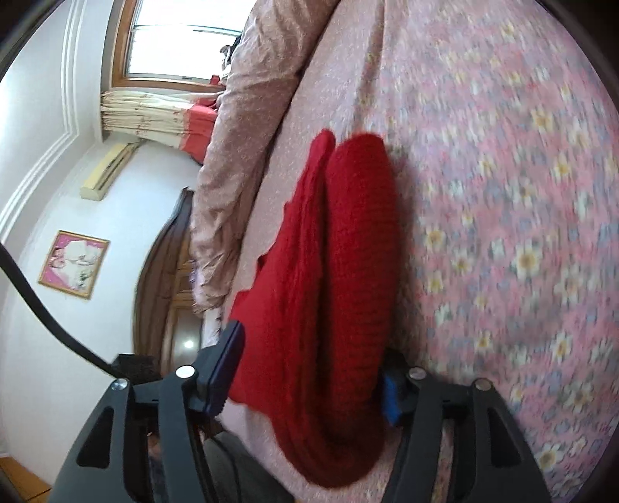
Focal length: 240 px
Under 7 inches from the camera, the surface at (355,172)?
a. Yes b. No
a.

Looking at this photo, what's the depth of the surface at (425,127)?
a. 3.9 inches b. 7.6 inches
a.

Which is the closer of the two, the surface at (214,269) or the surface at (442,136)?
a. the surface at (214,269) b. the surface at (442,136)
b.

Which of the surface at (219,129) or the surface at (188,146) is the shorter distance from the camera?
a. the surface at (219,129) b. the surface at (188,146)
a.

How far from the camera would you say the surface at (314,257) is?
a. 4.0 inches b. 1.0 inches c. 7.9 inches d. 2.0 inches
a.

